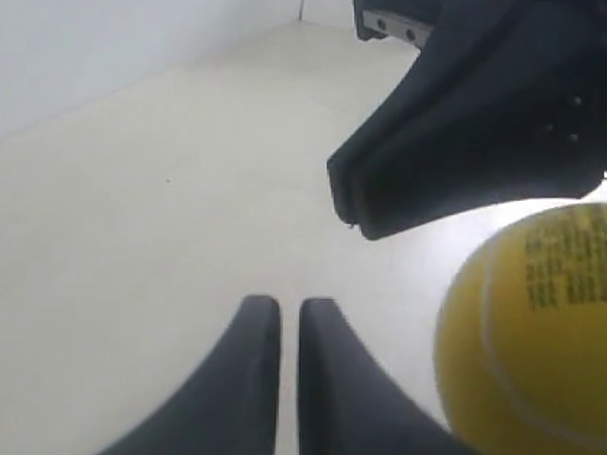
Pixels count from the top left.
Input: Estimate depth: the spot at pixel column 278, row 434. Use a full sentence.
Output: The range from the camera to the spot at pixel column 278, row 434 is 112 mm.
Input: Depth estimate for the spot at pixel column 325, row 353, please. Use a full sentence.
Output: Measured from the camera, the spot at pixel column 325, row 353 is 96 mm away.
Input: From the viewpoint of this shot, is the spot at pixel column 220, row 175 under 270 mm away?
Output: No.
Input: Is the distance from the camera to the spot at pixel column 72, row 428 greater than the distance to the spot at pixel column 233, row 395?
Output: Yes.
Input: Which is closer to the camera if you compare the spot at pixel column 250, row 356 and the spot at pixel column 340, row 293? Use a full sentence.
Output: Depth-wise, of the spot at pixel column 250, row 356 and the spot at pixel column 340, row 293, the nearer is the spot at pixel column 250, row 356.
